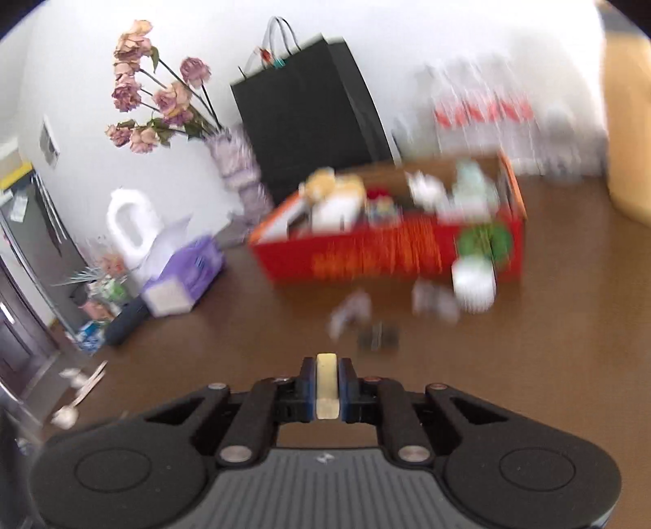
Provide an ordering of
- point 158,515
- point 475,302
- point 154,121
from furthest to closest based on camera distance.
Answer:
point 154,121
point 475,302
point 158,515

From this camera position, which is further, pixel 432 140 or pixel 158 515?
pixel 432 140

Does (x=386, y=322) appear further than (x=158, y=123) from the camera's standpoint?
No

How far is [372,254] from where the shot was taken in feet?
1.04

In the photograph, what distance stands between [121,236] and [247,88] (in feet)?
1.28

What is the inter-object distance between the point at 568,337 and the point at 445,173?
333 mm

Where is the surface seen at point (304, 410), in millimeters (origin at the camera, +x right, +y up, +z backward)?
(-7, -37, -91)

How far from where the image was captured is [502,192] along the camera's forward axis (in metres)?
0.36

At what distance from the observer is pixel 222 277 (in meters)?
0.51

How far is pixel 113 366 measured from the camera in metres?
0.42

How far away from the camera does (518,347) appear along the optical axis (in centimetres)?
20.1

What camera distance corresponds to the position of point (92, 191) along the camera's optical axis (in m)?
1.18

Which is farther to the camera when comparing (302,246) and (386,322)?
(302,246)

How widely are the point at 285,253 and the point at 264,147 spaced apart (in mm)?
335

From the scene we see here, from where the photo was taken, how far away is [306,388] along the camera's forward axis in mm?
99

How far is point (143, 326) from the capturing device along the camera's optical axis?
0.49m

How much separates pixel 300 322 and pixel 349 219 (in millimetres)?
180

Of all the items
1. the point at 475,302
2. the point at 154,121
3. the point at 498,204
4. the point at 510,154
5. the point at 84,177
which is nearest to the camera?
the point at 475,302

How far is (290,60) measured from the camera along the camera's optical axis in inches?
16.87

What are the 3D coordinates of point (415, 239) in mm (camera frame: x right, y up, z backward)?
(86, 52, -283)

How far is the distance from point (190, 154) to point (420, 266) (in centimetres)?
82.0

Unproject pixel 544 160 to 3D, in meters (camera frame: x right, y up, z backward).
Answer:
(0.393, 0.238, -0.404)

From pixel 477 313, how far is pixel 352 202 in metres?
0.26
